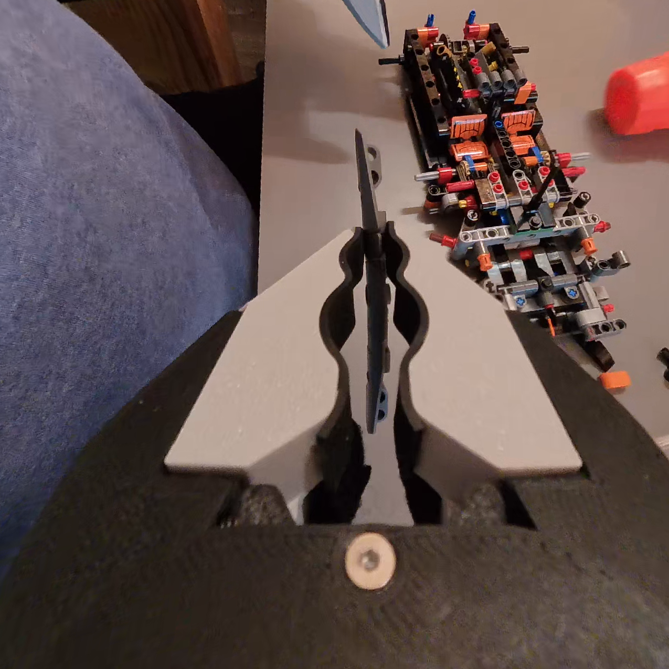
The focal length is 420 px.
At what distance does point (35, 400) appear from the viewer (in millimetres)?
154

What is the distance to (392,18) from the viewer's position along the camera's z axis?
314 mm

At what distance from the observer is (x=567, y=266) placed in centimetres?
24.1

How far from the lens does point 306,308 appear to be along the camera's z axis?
0.096m

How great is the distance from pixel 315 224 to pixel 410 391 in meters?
0.207

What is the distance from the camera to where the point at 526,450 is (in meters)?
0.067

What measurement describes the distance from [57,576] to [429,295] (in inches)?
3.02

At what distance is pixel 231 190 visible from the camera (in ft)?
0.892

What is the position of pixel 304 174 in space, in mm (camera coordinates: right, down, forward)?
(-19, -110, 276)

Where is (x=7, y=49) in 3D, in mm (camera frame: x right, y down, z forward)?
(-121, -108, 156)

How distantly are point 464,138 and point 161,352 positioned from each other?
0.219m

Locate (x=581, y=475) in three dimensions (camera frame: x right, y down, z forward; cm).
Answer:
(3.7, 2.0, 6.4)

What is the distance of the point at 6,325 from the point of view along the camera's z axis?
0.143 m

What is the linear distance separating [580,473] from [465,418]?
0.018m

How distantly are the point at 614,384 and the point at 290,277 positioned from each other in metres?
0.211

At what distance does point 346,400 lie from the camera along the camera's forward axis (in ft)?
0.252

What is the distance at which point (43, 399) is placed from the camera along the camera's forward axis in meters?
0.156
